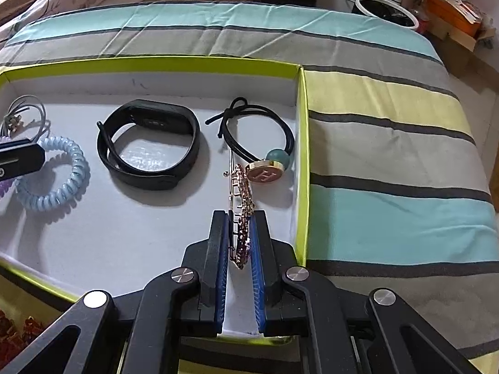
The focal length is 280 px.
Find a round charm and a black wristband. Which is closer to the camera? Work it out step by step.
Round charm: pixel (262, 171), depth ≈ 14.3 cm
Black wristband: pixel (145, 113), depth ≈ 16.9 cm
Comparison: 14.3 < 16.9
Closer: round charm
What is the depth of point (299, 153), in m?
0.140
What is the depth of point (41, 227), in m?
0.139
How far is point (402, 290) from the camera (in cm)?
11.1
